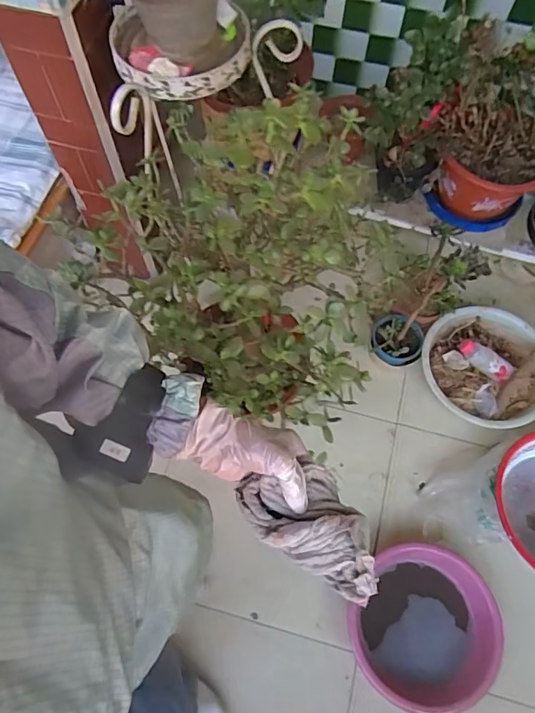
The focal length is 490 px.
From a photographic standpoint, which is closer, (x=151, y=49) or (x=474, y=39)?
(x=151, y=49)

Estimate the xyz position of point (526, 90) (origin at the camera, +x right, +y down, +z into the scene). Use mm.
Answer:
(692, -708, 1317)

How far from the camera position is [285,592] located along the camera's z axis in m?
1.20

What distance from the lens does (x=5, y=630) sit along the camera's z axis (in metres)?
0.21

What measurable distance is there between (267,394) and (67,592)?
61.9cm

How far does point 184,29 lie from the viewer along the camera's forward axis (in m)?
0.83

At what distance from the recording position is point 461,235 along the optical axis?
1389 mm

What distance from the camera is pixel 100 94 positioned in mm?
1038

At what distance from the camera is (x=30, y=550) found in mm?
228

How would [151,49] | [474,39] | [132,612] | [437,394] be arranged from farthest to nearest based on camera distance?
[437,394]
[474,39]
[151,49]
[132,612]

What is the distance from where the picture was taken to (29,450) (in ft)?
0.73

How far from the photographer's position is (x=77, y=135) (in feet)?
3.63

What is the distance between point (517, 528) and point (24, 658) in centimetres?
133.6

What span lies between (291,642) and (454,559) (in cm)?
44.4

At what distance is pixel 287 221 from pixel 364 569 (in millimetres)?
550

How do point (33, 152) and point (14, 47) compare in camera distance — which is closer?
point (14, 47)

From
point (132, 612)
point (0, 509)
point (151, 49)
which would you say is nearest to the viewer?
point (0, 509)

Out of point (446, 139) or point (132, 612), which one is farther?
point (446, 139)

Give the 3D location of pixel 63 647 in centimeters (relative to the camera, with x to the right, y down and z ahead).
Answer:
(-11.0, 15.7, 25.9)

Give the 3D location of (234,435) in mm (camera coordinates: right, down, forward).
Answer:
(-29, 71, 432)

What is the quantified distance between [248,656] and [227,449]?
0.98 metres

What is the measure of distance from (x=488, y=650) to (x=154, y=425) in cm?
107.7

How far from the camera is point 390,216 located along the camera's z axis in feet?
4.66
